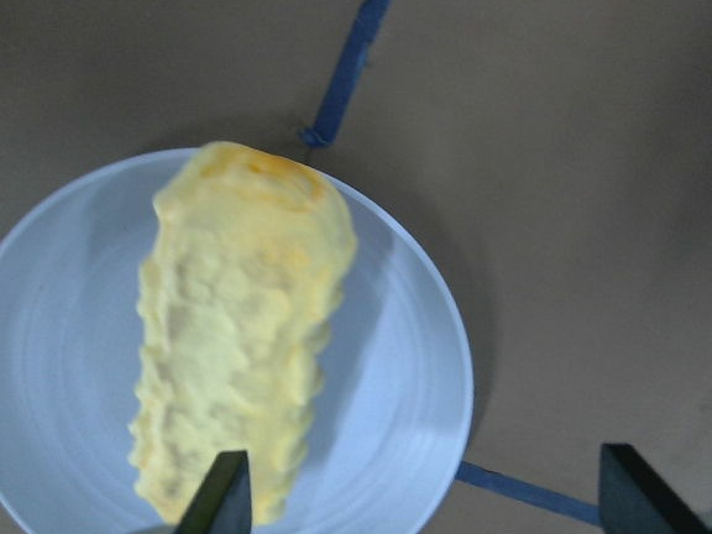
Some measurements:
- Is the plate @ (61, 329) within a radius of 40 cm around the gripper fingertips? (yes/no)
- Yes
